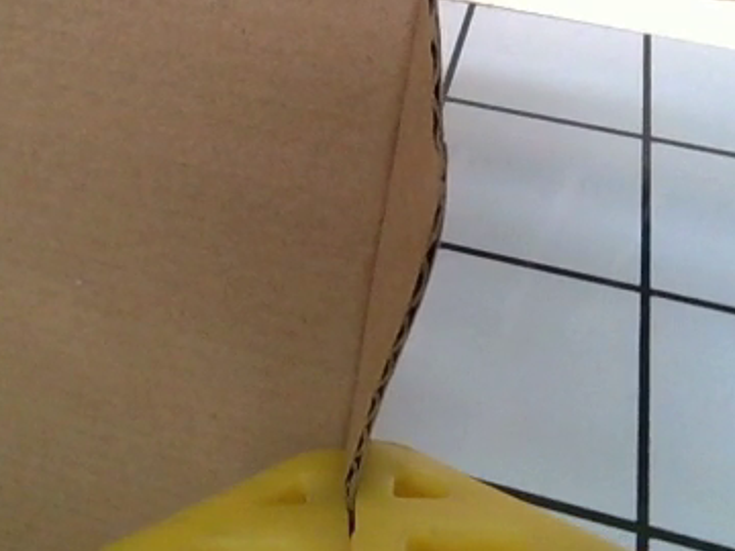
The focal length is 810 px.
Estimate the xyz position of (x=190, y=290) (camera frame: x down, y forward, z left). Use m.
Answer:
(0.002, 0.122, 0.027)

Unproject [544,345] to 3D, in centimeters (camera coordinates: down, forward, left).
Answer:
(2.5, 30.2, -6.4)

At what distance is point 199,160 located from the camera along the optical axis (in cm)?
11.1

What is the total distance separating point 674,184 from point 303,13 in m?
0.31

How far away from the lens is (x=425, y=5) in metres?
0.09

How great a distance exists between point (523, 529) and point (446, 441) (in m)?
0.20

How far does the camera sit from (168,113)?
0.360ft

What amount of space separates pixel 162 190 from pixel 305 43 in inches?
1.28

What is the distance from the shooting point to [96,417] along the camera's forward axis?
0.14 m

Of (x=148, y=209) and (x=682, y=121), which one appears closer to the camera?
(x=148, y=209)

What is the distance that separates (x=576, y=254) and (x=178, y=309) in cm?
23.8

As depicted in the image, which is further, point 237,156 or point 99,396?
point 99,396

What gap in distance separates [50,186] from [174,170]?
0.073 feet

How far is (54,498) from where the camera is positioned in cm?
16.0

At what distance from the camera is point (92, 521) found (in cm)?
16.0

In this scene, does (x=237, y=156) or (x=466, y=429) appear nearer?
(x=237, y=156)

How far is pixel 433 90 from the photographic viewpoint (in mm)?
88

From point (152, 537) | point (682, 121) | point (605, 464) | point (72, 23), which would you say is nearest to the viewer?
point (152, 537)

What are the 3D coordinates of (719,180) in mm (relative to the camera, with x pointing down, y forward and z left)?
(-43, 370, -160)

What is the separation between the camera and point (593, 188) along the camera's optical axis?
0.36 metres

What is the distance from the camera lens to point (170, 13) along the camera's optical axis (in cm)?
10.3

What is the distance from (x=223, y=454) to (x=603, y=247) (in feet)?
0.77

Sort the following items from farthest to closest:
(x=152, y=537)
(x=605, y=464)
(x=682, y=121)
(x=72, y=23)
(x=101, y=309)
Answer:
(x=682, y=121)
(x=605, y=464)
(x=101, y=309)
(x=72, y=23)
(x=152, y=537)
